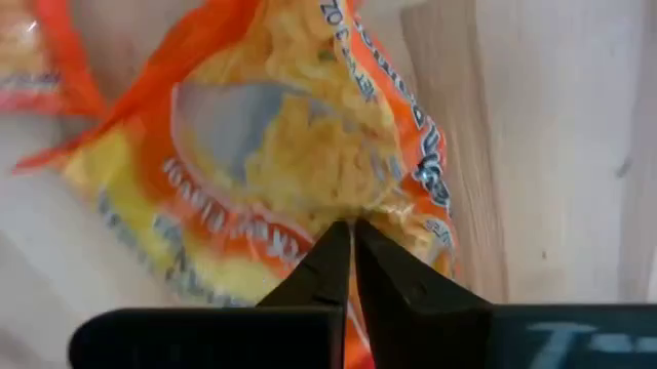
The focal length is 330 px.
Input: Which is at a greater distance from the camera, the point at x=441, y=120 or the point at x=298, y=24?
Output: The point at x=441, y=120.
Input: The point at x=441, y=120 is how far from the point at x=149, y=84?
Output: About 0.10 m.
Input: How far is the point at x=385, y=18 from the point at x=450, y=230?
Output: About 0.07 m.
